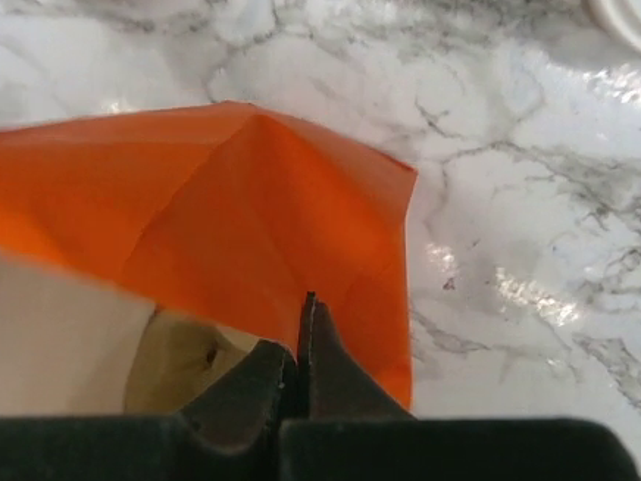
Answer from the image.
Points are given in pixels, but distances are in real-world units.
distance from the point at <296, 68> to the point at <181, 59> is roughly 7 centimeters
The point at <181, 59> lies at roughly 35 centimeters from the camera.
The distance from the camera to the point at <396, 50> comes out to 32 centimeters.
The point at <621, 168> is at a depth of 31 centimeters.
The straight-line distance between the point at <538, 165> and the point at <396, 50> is 10 centimeters.
